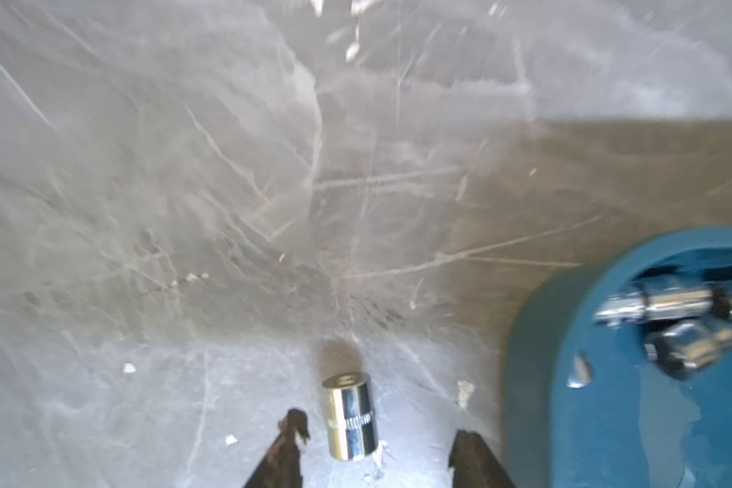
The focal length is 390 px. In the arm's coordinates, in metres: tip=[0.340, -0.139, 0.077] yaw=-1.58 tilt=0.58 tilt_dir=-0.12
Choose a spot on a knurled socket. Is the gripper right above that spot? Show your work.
Knurled socket: at (352, 432)
Where the gripper would land: (362, 393)
Gap right in the picture ≈ -0.004 m
Gap up in the picture ≈ -0.013 m
Picture right, in the arm's axes = (cos(yaw), sin(yaw)) = (cos(-1.58), sin(-1.58)) = (-0.009, -1.000)
Picture up, in the arm's axes = (-sin(yaw), cos(yaw)) = (1.000, -0.009)
Move = gap right × picture right + gap up × picture up = -0.004 × (-0.009, -1.000) + (-0.013) × (1.000, -0.009) = (-0.013, 0.004) m
New position = tip + move = (0.340, -0.139) + (-0.013, 0.004) = (0.327, -0.135) m
Length of the move = √((-0.013)² + 0.004²) = 0.014 m
Lined up (within 0.02 m)? 0.014 < 0.02, so yes
